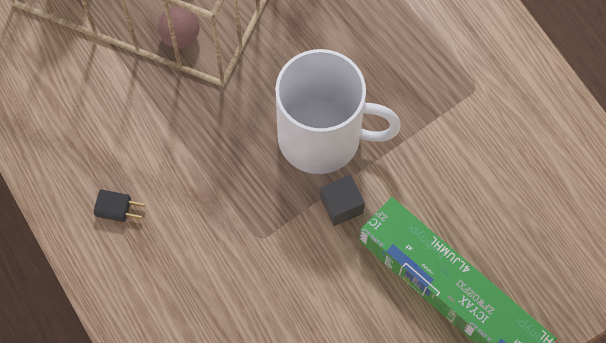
> What is the true 3D distance from the cube at 342,200 to the mug at 321,103? I need it in cm.
11.8
> Is the ball at 181,27 less than 55 cm away from where the picture was taken? Write 1 for yes and 0 for no.
0
> Can you measure the plug at 114,206 to the surface at 306,146? I need it in cm.
19.6
> Report the depth value at the mug at 321,103. I need it in cm.
111.6
> Find the distance between the ball at 181,27 and the surface at 317,96. I need it in cm.
15.3
